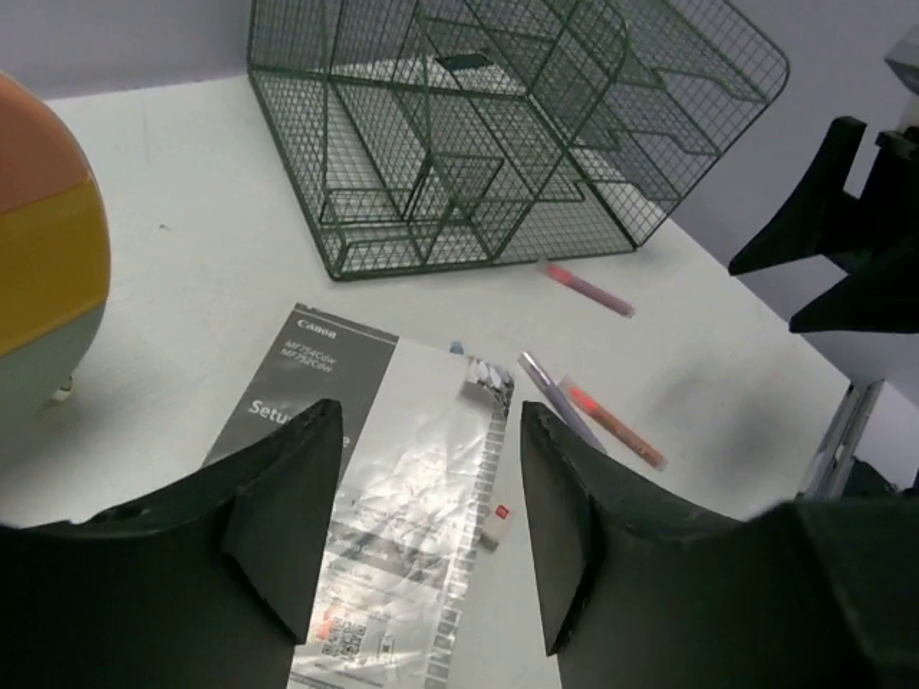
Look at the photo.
Which way should the end effector shift to line up with the orange marker at (582, 401), left or right? Tell me briefly. Answer: Should be right.
how much further does the gripper need to advance to be level with the orange marker at (582, 401)
Tell me briefly. Answer: About 207 mm.
